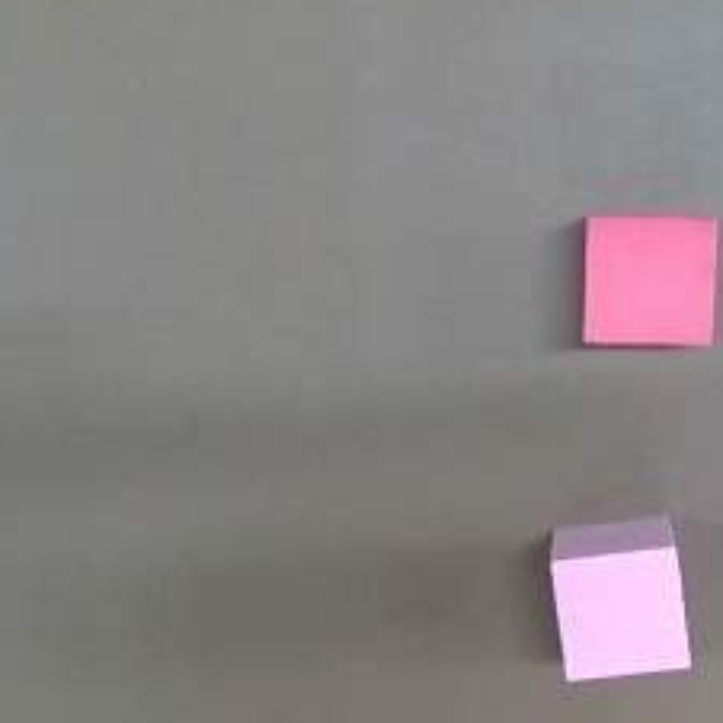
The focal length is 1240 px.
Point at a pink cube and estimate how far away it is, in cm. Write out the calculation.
Position in the image: (619, 596)
Edge pixels: (610, 525), (629, 674)
Span in pixels = √((629 − 610)² + (674 − 525)²) = 150 px
Physical span ≈ 7.3 cm
Distance from the camera = focal length × physical span / span in pixels = 1240 × 7.3 / 150 = 60.3 cm
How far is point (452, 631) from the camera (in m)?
0.657
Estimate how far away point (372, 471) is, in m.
0.648
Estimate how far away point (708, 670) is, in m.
0.651
